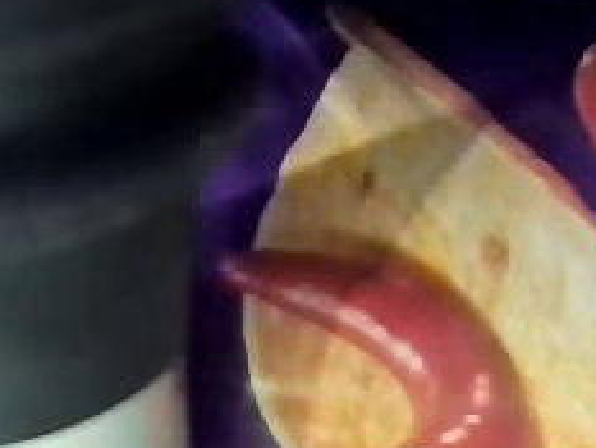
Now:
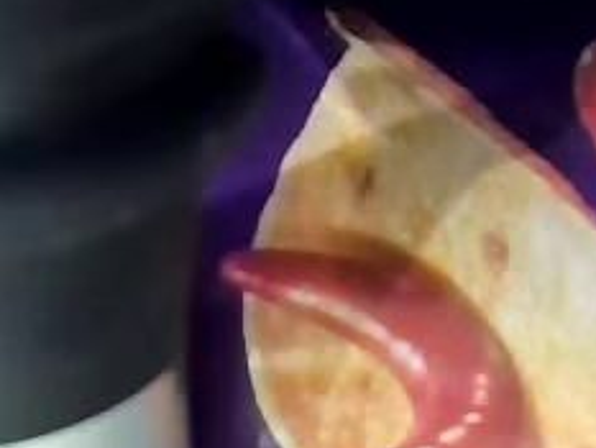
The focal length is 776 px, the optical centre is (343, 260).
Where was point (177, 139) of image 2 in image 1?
on the gripper
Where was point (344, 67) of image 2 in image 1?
moved
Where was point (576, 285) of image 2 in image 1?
moved
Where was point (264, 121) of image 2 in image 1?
on the gripper
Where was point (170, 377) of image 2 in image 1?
on the gripper
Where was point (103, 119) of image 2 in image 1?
on the gripper
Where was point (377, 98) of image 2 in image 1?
moved
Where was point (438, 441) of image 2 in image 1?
moved
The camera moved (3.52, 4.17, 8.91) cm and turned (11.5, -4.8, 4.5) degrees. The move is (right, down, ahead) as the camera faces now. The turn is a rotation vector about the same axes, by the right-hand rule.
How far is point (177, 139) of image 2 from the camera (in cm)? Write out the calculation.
Same point in image 1: it moves with the camera, so can't triangulate
Depth ≈ 5.4 cm
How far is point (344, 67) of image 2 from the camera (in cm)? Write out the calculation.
Same point in image 1: it moved, so can't triangulate
Depth ≈ 8.0 cm
